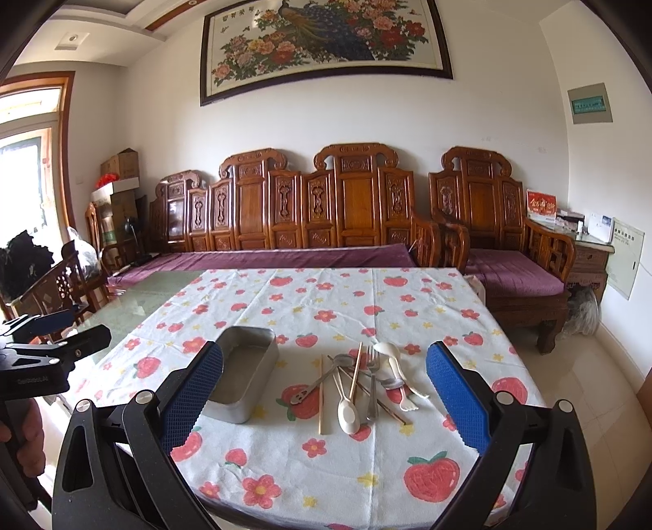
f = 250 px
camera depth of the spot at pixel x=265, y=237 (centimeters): 162.4
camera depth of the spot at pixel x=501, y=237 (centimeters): 131.9
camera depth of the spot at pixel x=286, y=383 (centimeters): 43.4
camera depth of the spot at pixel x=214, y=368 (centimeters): 10.3
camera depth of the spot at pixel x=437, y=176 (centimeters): 136.4
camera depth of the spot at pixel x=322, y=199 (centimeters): 151.9
